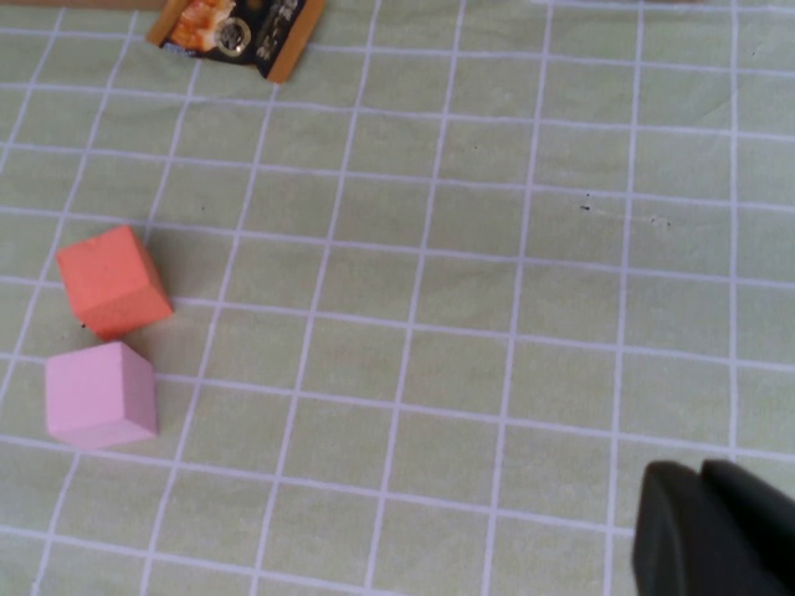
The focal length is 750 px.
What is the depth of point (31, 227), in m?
0.40
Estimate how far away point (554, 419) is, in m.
0.34
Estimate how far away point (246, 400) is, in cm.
35.4
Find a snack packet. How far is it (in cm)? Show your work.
Pixel: (263, 34)
Edge pixels: (149, 41), (307, 41)
Apparent size = 307 - 149 = 158 px
Real size ≈ 9.1 cm
Distance from the camera = focal length * real size / apparent size = 750 * 9.1 / 158 = 43.2 cm
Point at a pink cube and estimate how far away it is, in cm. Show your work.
Pixel: (101, 388)
Edge pixels: (97, 346), (103, 447)
Apparent size = sqrt((103 - 97)^2 + (447 - 346)^2) = 101 px
Real size ≈ 4.7 cm
Distance from the camera = focal length * real size / apparent size = 750 * 4.7 / 101 = 34.9 cm
